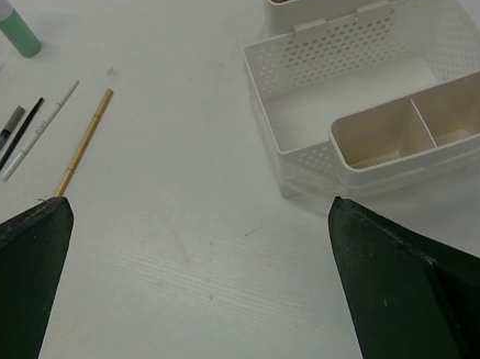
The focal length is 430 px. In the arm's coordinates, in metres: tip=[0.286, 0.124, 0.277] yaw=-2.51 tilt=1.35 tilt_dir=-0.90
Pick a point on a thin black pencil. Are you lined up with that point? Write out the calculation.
Thin black pencil: pixel (26, 123)
Spot straight below the gripper: (258, 312)
Gap right in the picture ≈ -0.271 m
Gap up in the picture ≈ 0.227 m
Picture right, in the arm's axes = (cos(yaw), sin(yaw)) = (cos(-2.51), sin(-2.51)) = (-0.807, -0.590)
Picture up, in the arm's axes = (-sin(yaw), cos(yaw)) = (0.590, -0.807)
Move = gap right * picture right + gap up * picture up = -0.271 * (-0.807, -0.590) + 0.227 * (0.590, -0.807) = (0.353, -0.023) m
Target = tip + move = (0.286, 0.124) + (0.353, -0.023) = (0.639, 0.101) m
Distance to move = sqrt(0.353^2 + (-0.023)^2) = 0.354 m
Lined up (within 0.02 m)? 0.354 >= 0.02, so no
